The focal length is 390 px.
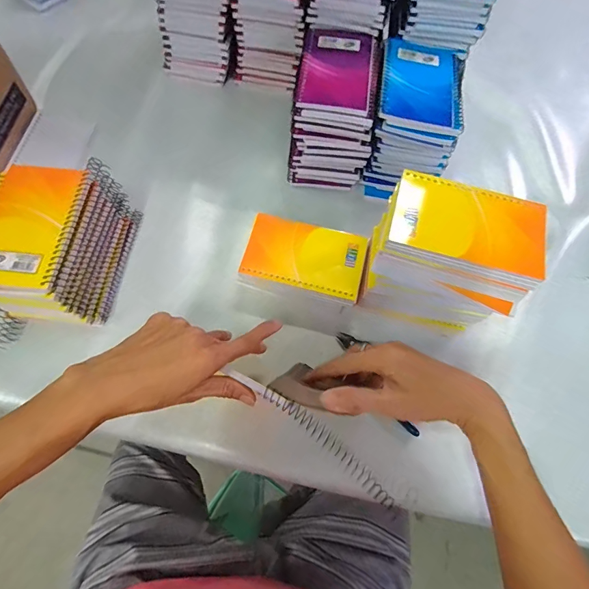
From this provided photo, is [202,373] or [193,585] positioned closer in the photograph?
[202,373]

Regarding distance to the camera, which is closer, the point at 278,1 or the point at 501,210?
the point at 501,210

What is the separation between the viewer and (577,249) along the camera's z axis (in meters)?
0.508

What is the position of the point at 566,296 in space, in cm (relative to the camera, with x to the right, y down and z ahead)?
(33.3, 0.3, 47.4)

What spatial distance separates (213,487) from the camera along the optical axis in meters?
0.982

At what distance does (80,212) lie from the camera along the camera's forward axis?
0.379m

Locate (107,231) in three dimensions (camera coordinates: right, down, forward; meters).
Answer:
(-0.205, -0.069, 0.425)

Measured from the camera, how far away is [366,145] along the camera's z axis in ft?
1.528

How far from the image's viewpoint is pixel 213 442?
0.390 meters

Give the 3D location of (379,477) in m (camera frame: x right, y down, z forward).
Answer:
(0.083, 0.179, 0.380)

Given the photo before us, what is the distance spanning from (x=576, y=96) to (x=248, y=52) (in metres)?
0.513

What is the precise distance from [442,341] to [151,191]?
40.9 cm

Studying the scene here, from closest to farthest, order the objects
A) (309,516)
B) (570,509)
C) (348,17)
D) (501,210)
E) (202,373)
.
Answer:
(202,373) → (501,210) → (570,509) → (348,17) → (309,516)

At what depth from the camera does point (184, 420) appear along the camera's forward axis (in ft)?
1.285

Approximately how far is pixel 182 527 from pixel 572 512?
443 millimetres

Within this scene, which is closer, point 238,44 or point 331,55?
point 331,55

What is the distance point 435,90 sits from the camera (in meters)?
0.448

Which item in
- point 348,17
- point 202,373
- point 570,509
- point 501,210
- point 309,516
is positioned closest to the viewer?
point 202,373

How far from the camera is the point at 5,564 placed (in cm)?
102.1

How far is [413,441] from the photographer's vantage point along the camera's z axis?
391mm

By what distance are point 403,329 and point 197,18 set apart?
0.487m

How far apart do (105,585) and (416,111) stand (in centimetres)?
64.8

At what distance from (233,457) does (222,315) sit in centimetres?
15.4
